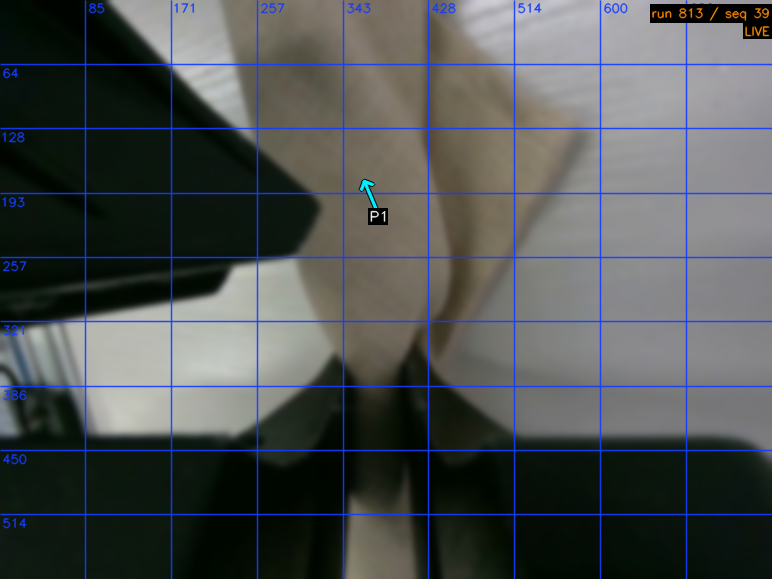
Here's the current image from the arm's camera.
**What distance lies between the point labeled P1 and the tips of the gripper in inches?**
2.3 inches

